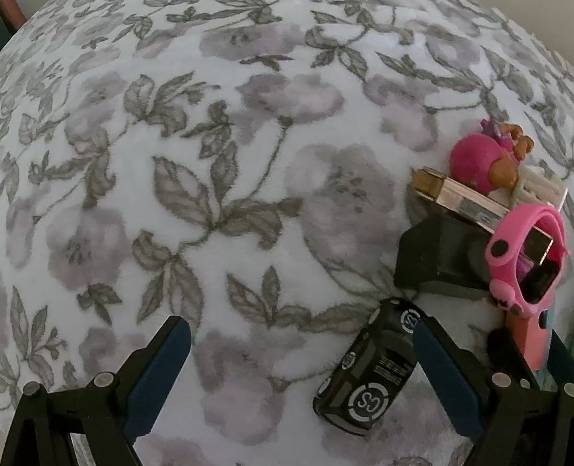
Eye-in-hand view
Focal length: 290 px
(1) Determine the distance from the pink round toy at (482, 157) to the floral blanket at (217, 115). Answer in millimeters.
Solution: 160 millimetres
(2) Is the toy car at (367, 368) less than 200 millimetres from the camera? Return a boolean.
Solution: true
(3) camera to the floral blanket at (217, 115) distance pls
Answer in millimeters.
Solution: 170 millimetres
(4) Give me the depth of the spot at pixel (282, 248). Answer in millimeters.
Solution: 150 millimetres
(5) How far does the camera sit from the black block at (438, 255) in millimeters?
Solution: 107 millimetres
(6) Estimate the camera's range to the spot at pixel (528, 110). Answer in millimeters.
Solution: 174 millimetres
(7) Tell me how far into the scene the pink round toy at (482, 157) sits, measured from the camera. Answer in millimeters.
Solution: 126 millimetres
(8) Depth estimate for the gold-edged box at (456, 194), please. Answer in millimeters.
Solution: 125 millimetres
